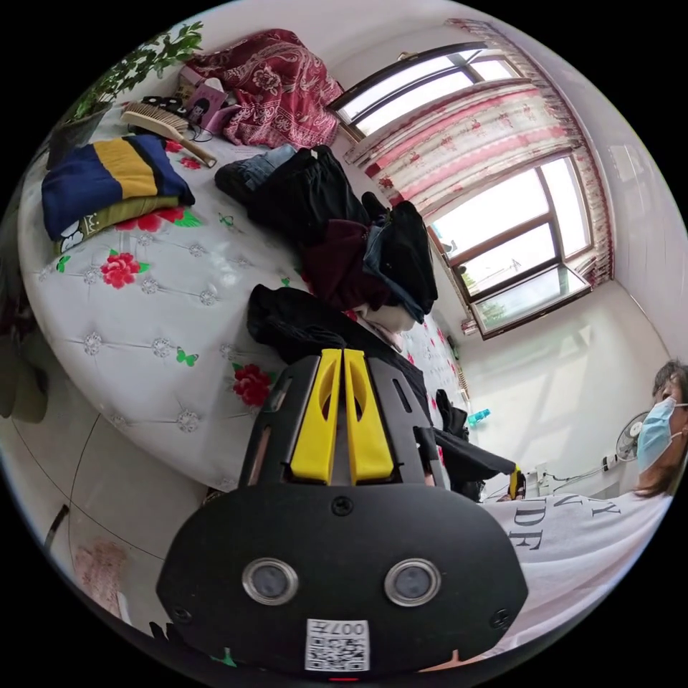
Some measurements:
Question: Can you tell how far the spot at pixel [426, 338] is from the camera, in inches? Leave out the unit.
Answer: 68.6

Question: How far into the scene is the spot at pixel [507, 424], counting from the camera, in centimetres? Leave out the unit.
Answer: 192.5

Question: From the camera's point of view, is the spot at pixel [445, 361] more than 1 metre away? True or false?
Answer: True

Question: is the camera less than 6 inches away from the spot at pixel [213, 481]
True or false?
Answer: False

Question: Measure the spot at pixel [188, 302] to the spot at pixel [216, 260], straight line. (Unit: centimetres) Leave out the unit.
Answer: 15.9

